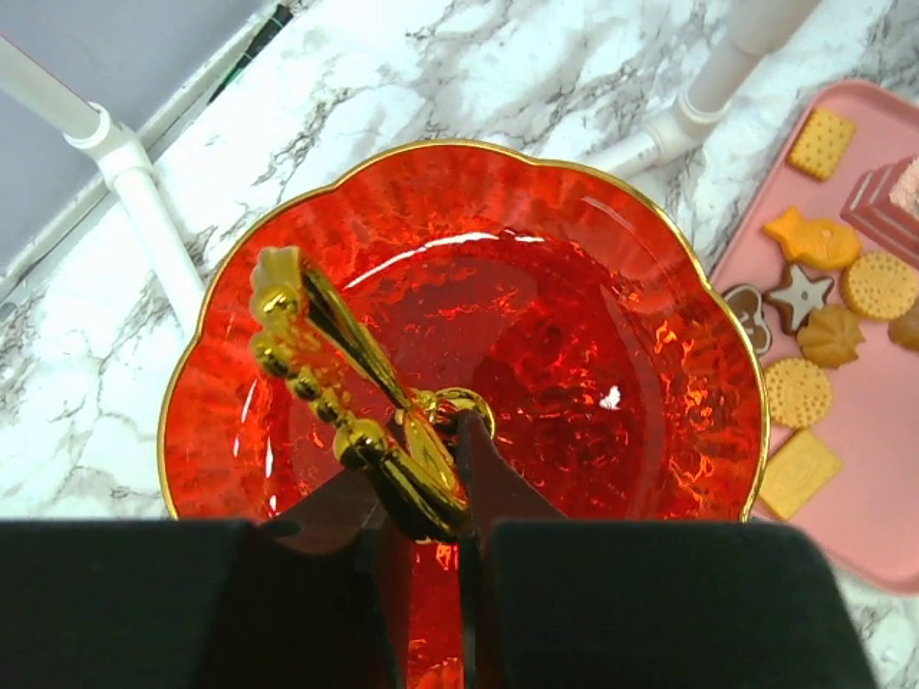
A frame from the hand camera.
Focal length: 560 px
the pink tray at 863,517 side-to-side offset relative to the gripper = right 27cm
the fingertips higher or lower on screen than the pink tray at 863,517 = higher
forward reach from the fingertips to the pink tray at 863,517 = 7cm
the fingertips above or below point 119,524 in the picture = above
